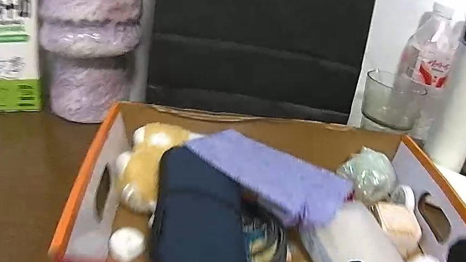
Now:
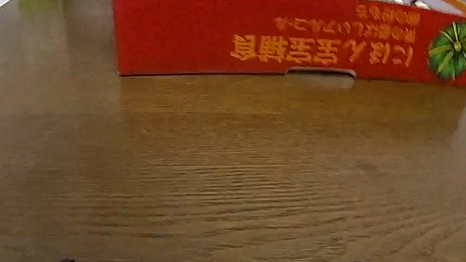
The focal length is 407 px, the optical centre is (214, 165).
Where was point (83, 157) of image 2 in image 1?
out of view
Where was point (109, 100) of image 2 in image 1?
out of view
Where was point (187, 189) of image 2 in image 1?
out of view
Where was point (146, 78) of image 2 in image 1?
out of view
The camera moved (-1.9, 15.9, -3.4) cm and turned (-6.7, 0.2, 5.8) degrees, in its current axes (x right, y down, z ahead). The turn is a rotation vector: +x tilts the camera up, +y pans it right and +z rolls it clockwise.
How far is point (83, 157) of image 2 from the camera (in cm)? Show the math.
Match in image 1: out of view, so can't triangulate
Depth by eye: about 22.0 cm
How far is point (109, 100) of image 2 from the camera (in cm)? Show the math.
Match in image 1: out of view, so can't triangulate
Depth by eye: about 27.4 cm
